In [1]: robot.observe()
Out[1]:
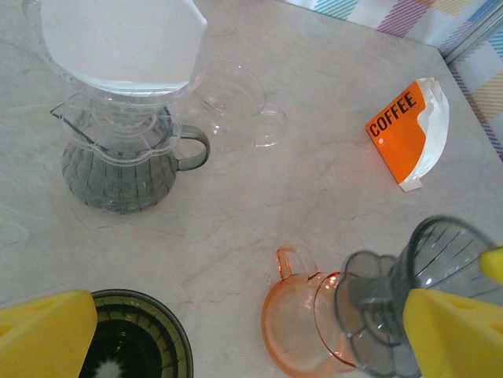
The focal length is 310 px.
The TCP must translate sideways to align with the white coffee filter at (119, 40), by 7.6 cm left.
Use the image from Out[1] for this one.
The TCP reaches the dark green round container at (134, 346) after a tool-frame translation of 8.3 cm left, 12.9 cm down and 8.3 cm forward.
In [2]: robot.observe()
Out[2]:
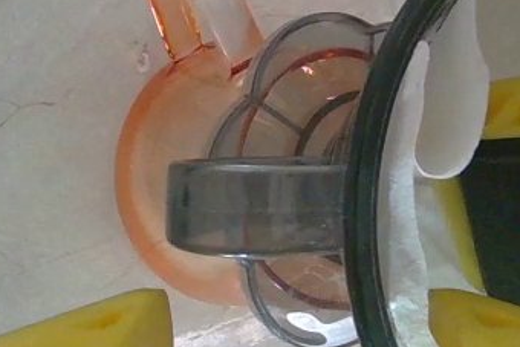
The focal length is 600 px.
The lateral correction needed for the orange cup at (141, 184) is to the left.
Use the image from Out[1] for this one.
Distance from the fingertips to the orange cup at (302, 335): 26.5 cm.
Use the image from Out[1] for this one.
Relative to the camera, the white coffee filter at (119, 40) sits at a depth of 18.1 cm.
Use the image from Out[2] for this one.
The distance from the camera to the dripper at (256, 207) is 11.5 cm.
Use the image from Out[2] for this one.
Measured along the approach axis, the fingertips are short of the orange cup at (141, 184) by 12.4 cm.
